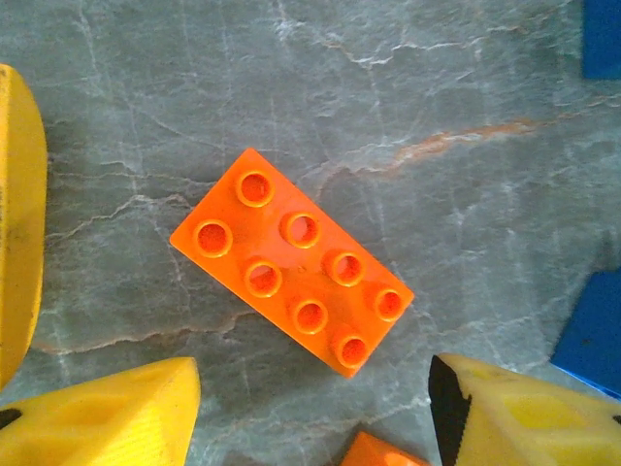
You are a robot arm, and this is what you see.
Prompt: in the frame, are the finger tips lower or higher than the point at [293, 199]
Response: lower

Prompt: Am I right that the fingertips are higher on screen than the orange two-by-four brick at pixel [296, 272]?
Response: no

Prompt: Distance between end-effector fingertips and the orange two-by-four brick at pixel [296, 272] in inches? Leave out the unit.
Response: 1.0

